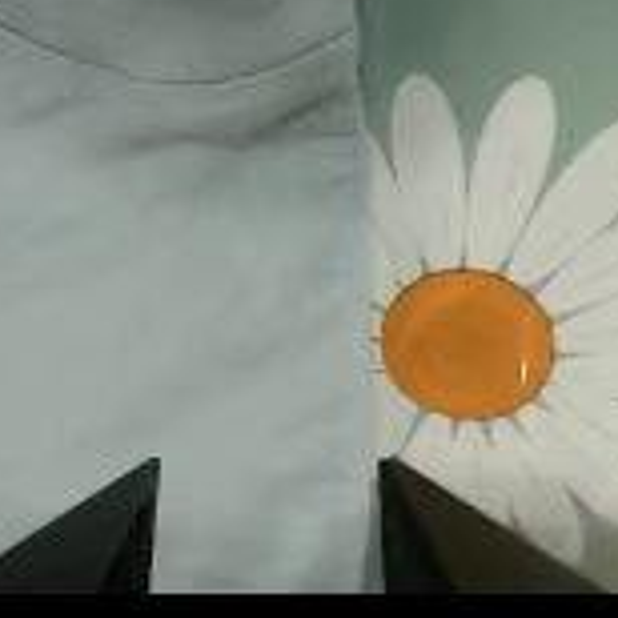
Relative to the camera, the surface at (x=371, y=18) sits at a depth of 19.3 cm.
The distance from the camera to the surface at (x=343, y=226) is 21.4 cm.
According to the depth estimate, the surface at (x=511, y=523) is 22.4 cm from the camera.
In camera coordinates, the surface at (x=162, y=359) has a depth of 23.1 cm.
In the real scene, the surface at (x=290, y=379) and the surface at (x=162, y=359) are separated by 3.3 cm, point to point.
